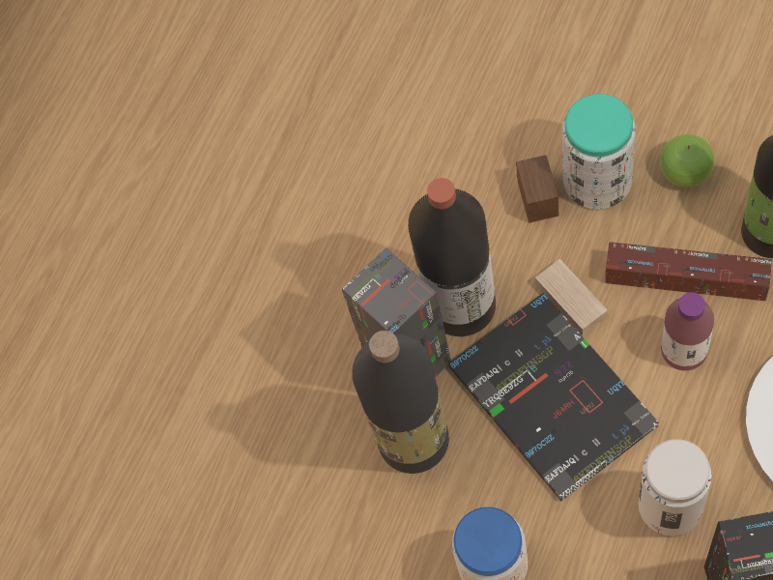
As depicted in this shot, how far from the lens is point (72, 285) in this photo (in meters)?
1.995

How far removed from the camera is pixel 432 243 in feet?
5.520

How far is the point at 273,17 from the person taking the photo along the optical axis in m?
2.131

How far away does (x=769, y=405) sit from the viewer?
5.928 ft

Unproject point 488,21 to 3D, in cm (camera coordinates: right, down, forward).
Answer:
(14.1, -37.0, 208.7)

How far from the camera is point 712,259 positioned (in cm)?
185.6

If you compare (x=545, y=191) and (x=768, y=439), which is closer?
(x=768, y=439)

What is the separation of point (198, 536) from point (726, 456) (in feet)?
2.101

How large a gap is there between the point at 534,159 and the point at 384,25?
1.081 ft

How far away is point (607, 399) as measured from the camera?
183.1cm

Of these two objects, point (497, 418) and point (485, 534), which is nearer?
point (485, 534)

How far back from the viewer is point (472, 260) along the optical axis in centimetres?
171.7

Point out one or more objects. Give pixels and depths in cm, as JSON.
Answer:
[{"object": "bottle", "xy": [454, 256], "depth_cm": 169.0}]

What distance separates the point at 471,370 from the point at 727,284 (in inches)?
12.98

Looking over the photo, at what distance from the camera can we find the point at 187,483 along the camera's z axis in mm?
1863

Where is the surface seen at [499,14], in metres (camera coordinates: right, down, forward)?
(0.155, -0.381, 2.090)

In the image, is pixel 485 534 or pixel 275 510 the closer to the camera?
pixel 485 534

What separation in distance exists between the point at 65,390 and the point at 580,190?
0.703m
